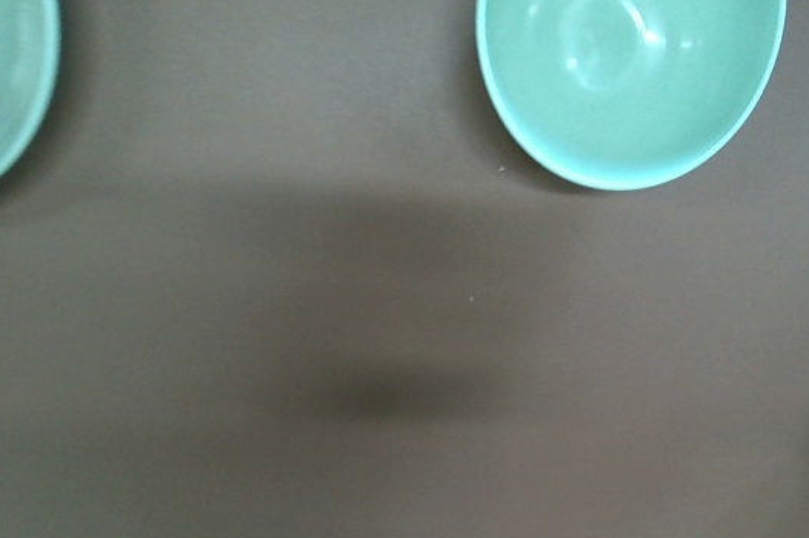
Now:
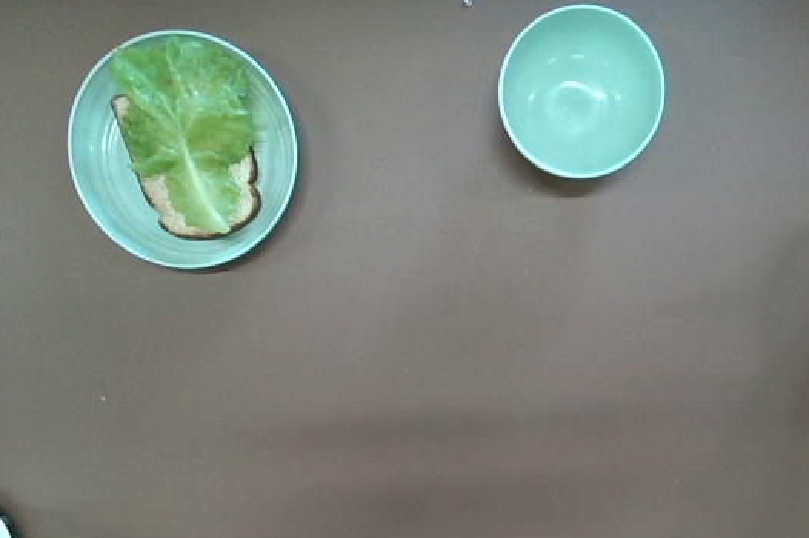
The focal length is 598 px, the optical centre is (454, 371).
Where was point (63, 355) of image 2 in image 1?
out of view
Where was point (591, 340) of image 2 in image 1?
[547, 413]
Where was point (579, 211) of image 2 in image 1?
[571, 219]
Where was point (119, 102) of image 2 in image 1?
out of view
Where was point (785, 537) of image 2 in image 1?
out of view
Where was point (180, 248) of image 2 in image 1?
out of view
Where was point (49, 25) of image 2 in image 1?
out of view
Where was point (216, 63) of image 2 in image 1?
out of view
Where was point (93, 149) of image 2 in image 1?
out of view
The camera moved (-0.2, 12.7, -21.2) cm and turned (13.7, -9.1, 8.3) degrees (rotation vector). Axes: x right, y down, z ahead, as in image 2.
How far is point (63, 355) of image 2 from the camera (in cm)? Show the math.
Same point in image 1: out of view, so can't triangulate
Estimated depth ≈ 56.0 cm
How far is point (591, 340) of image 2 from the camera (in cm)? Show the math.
Same point in image 1: (547, 413)
Lens distortion: small
Without the rotation = (547, 413) rotated by (-13.7, 9.1, -8.3) degrees = (671, 544)
Shift in y = 544 − 340 = 204 px
Pixels from centre = 544 − 371 = 173 px
Depth = (focal length × move down − pixels from centre × move ahead) ÷ shift = (598 × 12.7 − 173 × (-21.2)) ÷ 204 = (7594.6 − (-3667.6)) ÷ 204 = 11262.2 ÷ 204 = 55.2 cm
